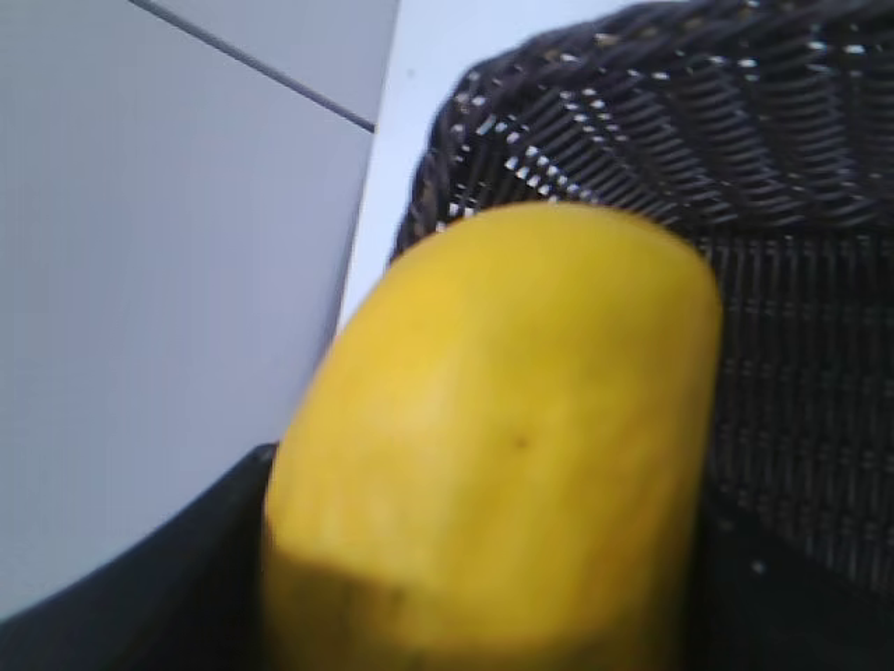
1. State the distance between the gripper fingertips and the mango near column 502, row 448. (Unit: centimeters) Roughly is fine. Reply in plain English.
My estimate: 5 cm.
